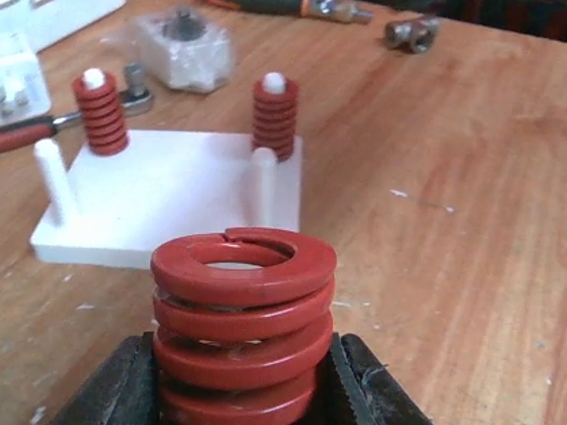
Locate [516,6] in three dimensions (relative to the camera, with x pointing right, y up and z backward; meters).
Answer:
(0.253, 0.225, -0.578)

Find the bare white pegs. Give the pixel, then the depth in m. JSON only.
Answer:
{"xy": [56, 183], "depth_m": 0.288}

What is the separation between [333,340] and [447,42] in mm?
503

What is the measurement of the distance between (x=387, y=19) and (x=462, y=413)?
43.6cm

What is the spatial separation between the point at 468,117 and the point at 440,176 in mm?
86

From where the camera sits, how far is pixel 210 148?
0.37m

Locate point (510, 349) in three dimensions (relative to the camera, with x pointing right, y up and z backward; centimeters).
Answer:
(11.4, -6.9, -28.1)

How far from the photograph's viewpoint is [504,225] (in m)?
0.34

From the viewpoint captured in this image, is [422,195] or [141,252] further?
[422,195]

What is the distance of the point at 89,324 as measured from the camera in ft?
0.93

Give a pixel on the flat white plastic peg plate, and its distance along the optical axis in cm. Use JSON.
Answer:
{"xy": [164, 198], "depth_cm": 33.5}

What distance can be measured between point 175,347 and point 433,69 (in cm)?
46.5

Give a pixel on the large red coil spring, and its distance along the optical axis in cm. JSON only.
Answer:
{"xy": [242, 345], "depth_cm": 7.4}

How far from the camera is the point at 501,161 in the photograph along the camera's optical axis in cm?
39.2

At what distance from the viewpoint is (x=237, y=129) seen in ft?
1.37

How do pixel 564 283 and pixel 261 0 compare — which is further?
pixel 261 0

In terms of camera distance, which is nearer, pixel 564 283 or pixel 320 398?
pixel 320 398

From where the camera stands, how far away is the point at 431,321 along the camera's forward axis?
0.956 ft

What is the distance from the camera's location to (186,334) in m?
0.07

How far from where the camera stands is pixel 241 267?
0.10m
